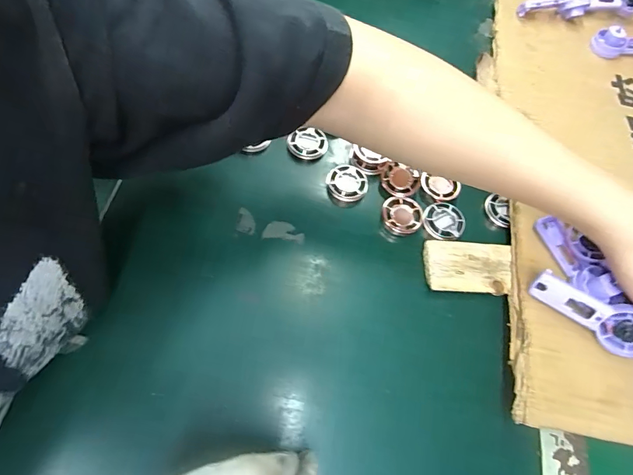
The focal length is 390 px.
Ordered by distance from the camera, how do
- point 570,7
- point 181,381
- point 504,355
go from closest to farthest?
point 181,381 → point 504,355 → point 570,7

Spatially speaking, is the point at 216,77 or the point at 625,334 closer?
the point at 216,77

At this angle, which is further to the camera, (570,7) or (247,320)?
(570,7)

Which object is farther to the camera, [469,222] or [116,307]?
[469,222]

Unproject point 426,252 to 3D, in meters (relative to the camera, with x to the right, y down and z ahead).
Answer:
(0.101, 0.014, 0.365)

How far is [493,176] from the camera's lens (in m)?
0.28

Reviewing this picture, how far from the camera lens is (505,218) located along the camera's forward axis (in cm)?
39.1

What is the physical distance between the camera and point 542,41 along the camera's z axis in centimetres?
52.1

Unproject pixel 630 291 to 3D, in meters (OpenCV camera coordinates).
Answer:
(0.237, 0.040, 0.303)

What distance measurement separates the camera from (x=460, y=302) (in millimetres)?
353

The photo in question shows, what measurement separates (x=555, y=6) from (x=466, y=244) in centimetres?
39.8

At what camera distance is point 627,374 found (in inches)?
12.72

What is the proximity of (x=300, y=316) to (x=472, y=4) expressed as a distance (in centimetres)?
51.9

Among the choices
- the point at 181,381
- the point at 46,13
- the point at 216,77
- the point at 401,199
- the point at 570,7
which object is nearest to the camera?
the point at 46,13

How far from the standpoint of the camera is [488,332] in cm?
34.3

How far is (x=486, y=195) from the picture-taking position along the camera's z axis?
408 mm

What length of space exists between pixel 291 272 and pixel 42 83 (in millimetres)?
231

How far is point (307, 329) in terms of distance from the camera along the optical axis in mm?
336

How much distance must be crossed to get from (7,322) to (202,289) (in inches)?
5.30

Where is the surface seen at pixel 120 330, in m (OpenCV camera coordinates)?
(-0.156, 0.074, 0.312)

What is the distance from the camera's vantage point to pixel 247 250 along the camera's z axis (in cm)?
35.4

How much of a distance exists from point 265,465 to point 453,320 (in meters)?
0.19

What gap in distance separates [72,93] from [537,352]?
1.162 ft
